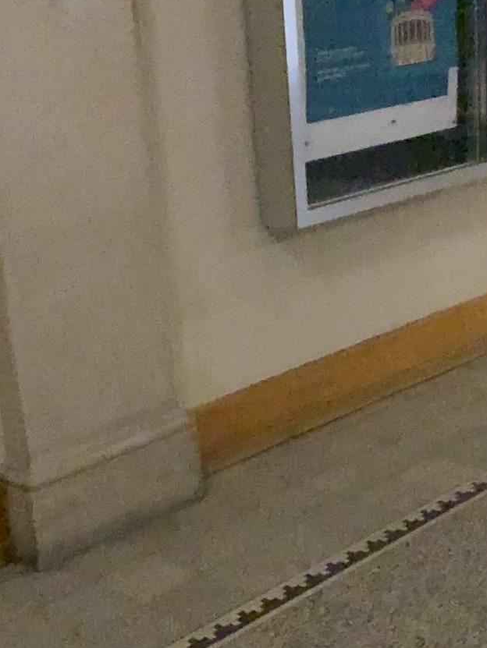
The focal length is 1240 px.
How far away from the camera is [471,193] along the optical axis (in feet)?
15.3

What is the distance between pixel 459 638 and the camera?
281 centimetres

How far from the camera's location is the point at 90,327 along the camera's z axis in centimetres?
339

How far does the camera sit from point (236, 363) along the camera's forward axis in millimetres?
3974

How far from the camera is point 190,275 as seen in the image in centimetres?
377

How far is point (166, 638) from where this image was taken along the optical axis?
9.60ft

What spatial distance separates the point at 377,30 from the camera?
4.10 metres

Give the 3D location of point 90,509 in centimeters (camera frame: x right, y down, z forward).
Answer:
(-42, 52, 343)

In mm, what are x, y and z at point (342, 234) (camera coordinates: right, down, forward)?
(339, -307, 4273)

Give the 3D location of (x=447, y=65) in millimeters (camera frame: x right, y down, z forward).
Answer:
(719, -913, 4390)

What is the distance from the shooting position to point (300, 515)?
11.5 feet

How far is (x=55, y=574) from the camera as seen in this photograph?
3290mm
